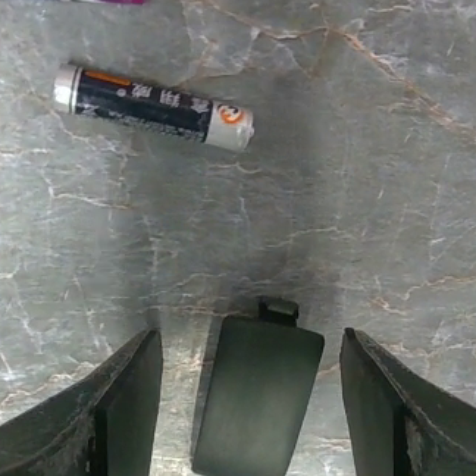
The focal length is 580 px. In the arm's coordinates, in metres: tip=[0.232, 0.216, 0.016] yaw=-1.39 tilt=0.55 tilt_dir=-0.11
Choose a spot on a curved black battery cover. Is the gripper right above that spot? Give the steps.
Curved black battery cover: at (265, 369)
Where the gripper would land: (248, 344)
Offset right in the picture ≈ 0.004 m
Offset up in the picture ≈ -0.007 m
Picture right, in the arm's axes = (cos(yaw), sin(yaw)) = (cos(-1.39), sin(-1.39)) = (0.180, -0.984)
Picture up, in the arm's axes = (-sin(yaw), cos(yaw)) = (0.984, 0.180)
Move = offset right · picture right + offset up · picture up = 0.004 · (0.180, -0.984) + (-0.007) · (0.984, 0.180) = (-0.006, -0.005) m
Target = tip + move = (0.232, 0.216) + (-0.006, -0.005) = (0.226, 0.211) m
Length of the move = √((-0.006)² + (-0.005)²) = 0.008 m
Lined up (within 0.02 m)? 0.008 < 0.02, so yes
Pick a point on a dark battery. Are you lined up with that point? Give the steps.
Dark battery: at (88, 93)
Where the gripper would land: (248, 344)
Offset right in the picture ≈ -0.033 m
Offset up in the picture ≈ 0.063 m
Picture right, in the arm's axes = (cos(yaw), sin(yaw)) = (cos(-1.39), sin(-1.39)) = (0.180, -0.984)
Picture up, in the arm's axes = (-sin(yaw), cos(yaw)) = (0.984, 0.180)
Move = offset right · picture right + offset up · picture up = -0.033 · (0.180, -0.984) + 0.063 · (0.984, 0.180) = (0.056, 0.044) m
Target = tip + move = (0.232, 0.216) + (0.056, 0.044) = (0.288, 0.260) m
Length of the move = √(0.056² + 0.044²) = 0.071 m
Lined up (within 0.02 m)? 0.071 ≥ 0.02, so no
